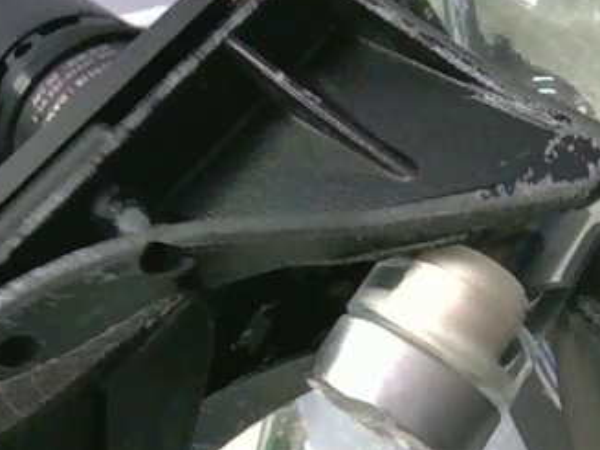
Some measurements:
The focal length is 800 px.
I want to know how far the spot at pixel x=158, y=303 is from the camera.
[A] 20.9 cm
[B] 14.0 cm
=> [B] 14.0 cm
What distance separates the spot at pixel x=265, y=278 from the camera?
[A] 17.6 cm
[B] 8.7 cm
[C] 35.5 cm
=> [A] 17.6 cm
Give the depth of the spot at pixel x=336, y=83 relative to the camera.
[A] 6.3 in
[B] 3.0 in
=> [A] 6.3 in
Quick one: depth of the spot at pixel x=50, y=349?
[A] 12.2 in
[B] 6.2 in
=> [B] 6.2 in
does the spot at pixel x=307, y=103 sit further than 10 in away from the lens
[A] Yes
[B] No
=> [B] No
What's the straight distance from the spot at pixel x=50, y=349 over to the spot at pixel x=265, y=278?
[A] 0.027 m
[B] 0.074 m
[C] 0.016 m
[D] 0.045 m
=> [D] 0.045 m
